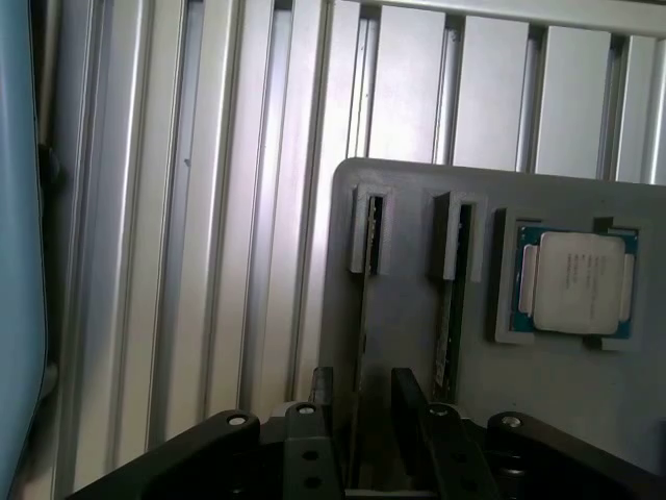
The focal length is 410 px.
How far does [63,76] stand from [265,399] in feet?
0.568

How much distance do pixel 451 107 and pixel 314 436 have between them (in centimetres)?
16.0

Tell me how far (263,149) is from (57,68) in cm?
9.9

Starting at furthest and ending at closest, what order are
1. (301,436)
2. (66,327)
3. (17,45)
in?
(66,327) > (17,45) > (301,436)

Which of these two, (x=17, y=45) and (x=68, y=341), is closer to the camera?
(x=17, y=45)

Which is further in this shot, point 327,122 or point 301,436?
point 327,122

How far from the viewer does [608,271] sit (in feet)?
0.564

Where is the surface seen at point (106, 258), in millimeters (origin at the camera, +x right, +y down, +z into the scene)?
(-103, 2, 185)

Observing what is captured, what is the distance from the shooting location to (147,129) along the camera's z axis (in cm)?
18.6

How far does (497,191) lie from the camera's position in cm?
18.4

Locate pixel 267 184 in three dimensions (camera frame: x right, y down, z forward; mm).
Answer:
(-30, -32, 190)

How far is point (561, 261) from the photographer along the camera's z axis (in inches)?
6.73

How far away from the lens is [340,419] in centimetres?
18.3

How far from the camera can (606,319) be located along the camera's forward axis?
0.566 feet

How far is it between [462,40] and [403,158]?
6.3 centimetres

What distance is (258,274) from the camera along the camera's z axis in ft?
0.627

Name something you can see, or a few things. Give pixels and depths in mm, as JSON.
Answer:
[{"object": "silver square processor", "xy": [575, 283], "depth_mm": 171}, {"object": "grey holder", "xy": [406, 260], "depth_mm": 183}]

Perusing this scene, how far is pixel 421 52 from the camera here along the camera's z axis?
18.9 centimetres
